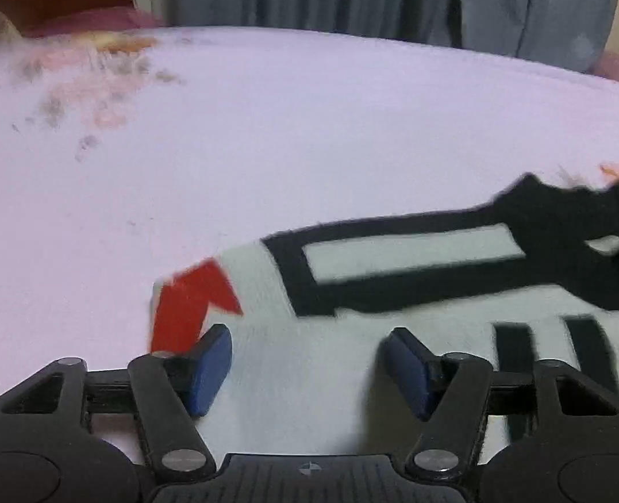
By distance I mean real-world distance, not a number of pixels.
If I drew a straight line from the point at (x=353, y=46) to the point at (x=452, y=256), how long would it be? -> 258 mm
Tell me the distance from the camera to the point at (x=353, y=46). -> 367 mm
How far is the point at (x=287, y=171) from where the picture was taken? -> 231 mm
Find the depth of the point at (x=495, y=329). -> 170 mm
